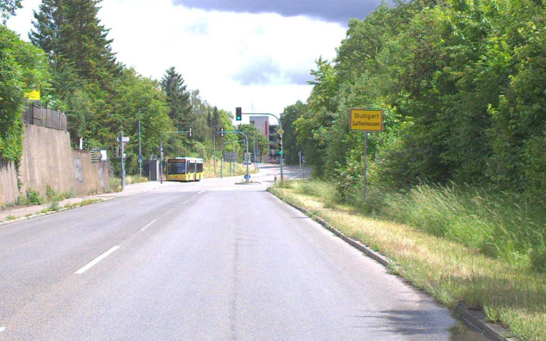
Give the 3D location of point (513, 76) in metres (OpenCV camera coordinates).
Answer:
(5.83, -2.27, 32.68)

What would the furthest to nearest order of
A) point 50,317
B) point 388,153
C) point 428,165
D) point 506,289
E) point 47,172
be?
point 47,172 → point 388,153 → point 428,165 → point 506,289 → point 50,317

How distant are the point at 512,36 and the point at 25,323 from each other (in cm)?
2368

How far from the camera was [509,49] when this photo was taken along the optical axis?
107 feet

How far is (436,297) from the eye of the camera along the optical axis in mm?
15308

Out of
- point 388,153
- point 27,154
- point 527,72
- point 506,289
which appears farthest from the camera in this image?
point 27,154

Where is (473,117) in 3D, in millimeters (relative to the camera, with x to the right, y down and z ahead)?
(5329, -1413, 35889)

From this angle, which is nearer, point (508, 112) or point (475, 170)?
point (508, 112)

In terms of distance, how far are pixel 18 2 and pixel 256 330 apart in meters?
36.2

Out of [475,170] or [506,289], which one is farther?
[475,170]

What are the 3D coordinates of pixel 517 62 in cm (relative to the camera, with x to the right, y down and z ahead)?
(591, -258, 3256)

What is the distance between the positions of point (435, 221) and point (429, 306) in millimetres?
15479

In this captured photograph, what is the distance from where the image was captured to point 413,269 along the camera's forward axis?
17.9 meters

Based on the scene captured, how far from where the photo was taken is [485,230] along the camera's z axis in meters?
24.0

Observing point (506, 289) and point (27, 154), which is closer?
point (506, 289)

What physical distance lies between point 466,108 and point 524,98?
4141mm

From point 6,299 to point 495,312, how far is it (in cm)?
550

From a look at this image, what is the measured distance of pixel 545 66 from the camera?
31.5m

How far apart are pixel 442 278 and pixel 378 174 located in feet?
95.0

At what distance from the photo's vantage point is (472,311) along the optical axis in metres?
13.4

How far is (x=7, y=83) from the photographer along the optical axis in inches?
1777

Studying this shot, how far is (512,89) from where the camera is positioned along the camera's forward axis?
32.8 metres

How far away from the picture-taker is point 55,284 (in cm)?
1640
